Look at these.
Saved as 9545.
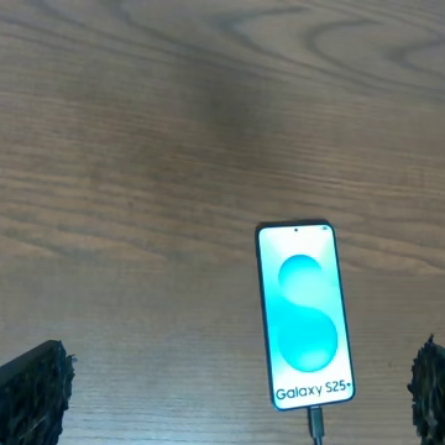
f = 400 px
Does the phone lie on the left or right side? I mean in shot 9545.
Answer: right
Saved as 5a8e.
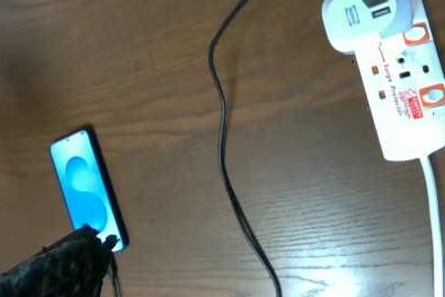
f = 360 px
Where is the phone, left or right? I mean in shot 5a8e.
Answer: left
